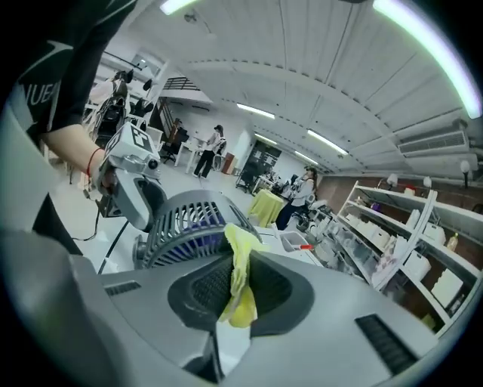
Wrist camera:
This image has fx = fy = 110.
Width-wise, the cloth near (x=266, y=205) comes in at 0.56 m.
